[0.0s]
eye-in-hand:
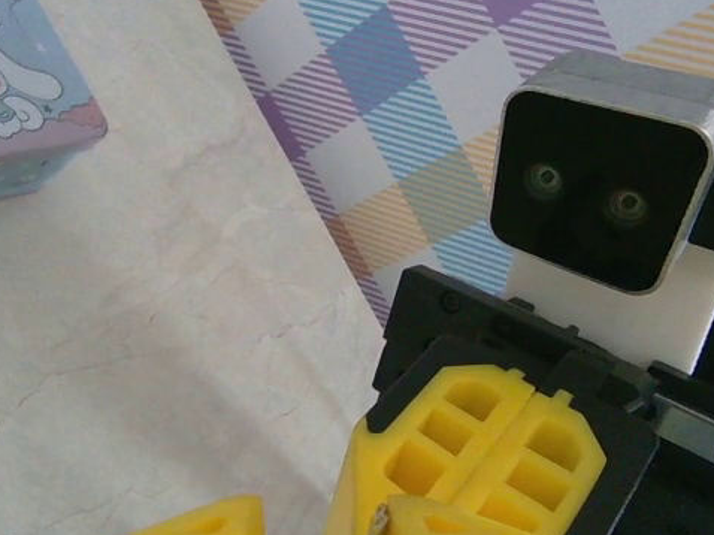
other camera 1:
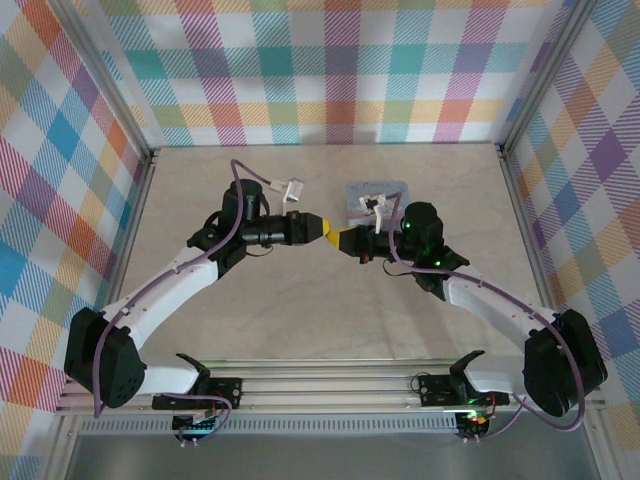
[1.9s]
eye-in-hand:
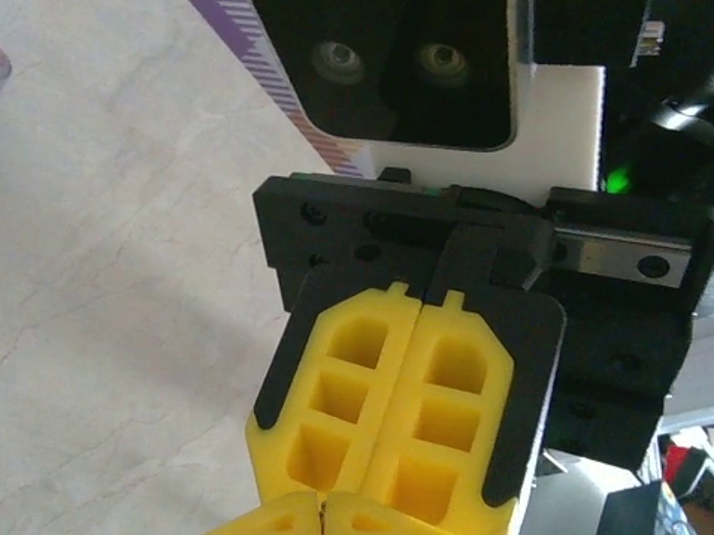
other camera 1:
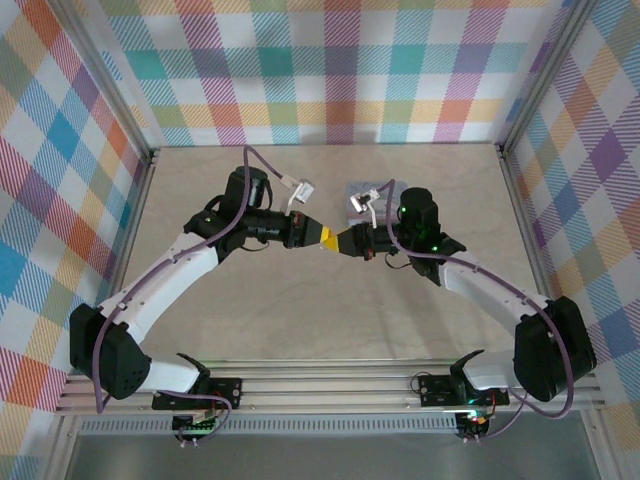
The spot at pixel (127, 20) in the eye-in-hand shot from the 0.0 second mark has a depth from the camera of 537 mm.
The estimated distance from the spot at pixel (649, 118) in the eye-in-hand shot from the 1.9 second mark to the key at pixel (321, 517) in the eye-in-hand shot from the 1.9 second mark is 147 mm.
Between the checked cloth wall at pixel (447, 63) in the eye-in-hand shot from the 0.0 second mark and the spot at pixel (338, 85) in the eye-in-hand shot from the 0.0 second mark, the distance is 130 mm.
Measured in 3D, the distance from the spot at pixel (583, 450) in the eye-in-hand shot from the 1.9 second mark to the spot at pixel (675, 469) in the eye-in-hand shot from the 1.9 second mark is 967 mm.
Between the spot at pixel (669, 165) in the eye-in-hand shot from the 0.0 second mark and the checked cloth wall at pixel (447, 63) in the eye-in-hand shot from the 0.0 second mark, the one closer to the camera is the spot at pixel (669, 165) in the eye-in-hand shot from the 0.0 second mark.
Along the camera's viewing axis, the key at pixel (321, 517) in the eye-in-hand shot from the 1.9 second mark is 79 mm out.
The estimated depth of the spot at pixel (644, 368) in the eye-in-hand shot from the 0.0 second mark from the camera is 157 mm.
